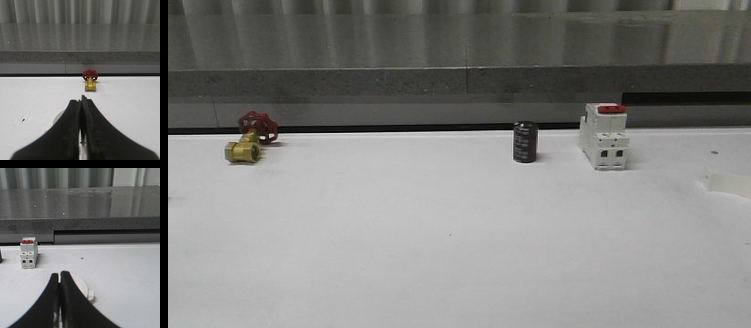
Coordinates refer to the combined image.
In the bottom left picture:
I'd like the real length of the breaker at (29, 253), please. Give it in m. I'd say 0.083 m.
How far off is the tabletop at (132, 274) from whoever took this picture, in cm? It's roughly 44.0 cm from the lens.
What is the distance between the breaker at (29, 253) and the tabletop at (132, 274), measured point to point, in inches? About 10.4 in, straight-line.
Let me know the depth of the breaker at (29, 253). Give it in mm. About 459 mm.
